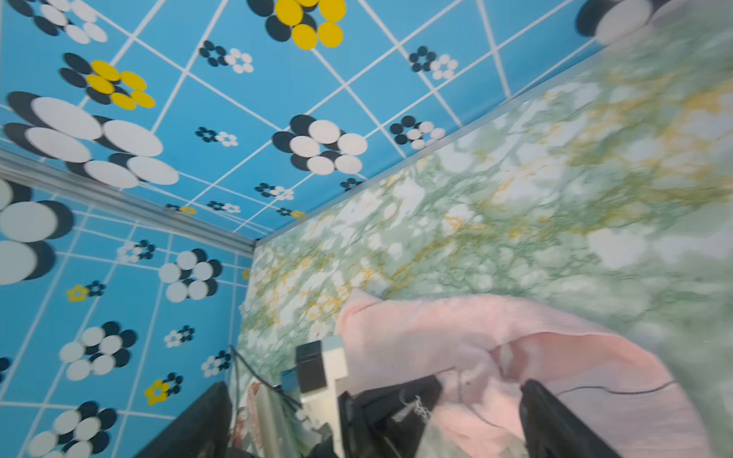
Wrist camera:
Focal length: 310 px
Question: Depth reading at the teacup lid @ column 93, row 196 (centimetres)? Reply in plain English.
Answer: The camera can't see the teacup lid from here.

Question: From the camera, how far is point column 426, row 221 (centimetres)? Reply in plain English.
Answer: Point column 426, row 221 sits about 47.8 centimeters away.

